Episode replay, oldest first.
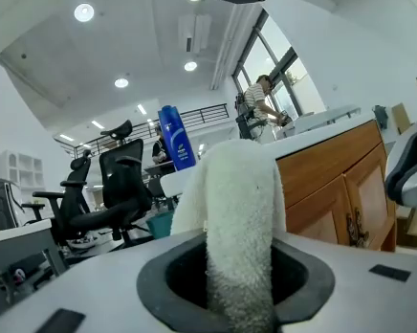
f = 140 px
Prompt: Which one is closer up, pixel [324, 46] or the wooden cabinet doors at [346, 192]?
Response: wooden cabinet doors at [346, 192]

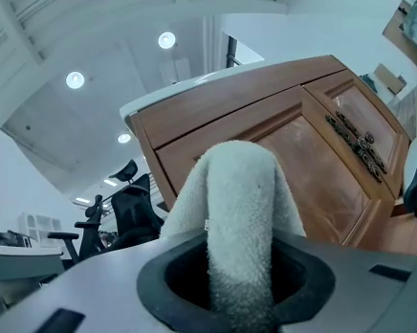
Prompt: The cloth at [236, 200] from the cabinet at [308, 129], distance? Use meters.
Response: 0.2

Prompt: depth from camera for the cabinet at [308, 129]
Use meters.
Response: 0.2

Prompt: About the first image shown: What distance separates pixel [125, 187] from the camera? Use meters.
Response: 1.3

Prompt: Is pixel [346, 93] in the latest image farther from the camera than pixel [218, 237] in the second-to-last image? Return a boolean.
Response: True

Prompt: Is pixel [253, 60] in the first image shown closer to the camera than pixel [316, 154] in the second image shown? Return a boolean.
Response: False

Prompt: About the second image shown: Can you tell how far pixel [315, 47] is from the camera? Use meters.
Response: 1.7

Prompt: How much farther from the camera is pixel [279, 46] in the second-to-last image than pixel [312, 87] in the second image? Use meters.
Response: 2.8

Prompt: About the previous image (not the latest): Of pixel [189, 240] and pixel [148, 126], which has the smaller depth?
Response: pixel [189, 240]

